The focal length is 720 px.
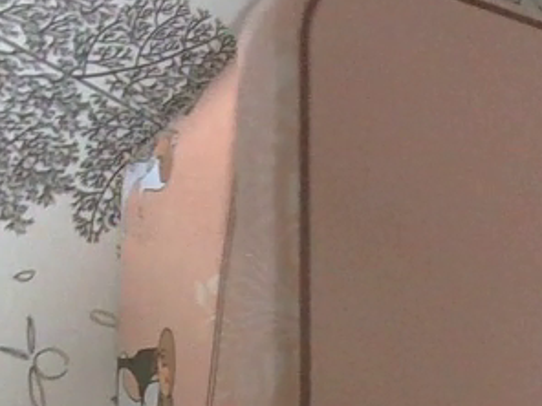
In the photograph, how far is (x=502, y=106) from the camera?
4.23 inches

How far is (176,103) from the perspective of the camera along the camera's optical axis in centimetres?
18.1

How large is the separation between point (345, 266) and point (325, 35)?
1.19 inches

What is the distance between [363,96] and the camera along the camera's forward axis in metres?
0.096

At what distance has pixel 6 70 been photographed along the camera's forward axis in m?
0.164

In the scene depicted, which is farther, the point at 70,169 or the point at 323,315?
the point at 70,169

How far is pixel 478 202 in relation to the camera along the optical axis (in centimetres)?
10.2

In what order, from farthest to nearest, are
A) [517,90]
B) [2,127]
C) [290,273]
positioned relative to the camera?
[2,127] > [517,90] > [290,273]

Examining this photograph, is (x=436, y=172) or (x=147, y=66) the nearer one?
(x=436, y=172)

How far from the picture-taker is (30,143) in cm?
16.3

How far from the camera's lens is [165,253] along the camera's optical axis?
13.1 cm

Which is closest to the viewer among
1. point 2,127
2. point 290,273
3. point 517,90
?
point 290,273

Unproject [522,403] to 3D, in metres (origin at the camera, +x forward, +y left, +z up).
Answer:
(0.097, -0.036, -0.029)

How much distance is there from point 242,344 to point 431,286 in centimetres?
2.7

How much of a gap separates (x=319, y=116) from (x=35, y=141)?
0.300 ft

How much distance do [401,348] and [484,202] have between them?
26mm

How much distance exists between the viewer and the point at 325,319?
0.086m

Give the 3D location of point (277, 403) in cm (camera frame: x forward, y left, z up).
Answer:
(8.3, -0.1, -2.4)

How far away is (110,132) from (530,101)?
3.88 inches

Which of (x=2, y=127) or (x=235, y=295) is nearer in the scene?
(x=235, y=295)

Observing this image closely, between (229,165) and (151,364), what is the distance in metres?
0.050

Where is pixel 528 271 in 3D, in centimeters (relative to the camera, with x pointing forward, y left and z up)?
(10.3, -3.8, -1.0)

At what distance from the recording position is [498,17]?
0.110 metres
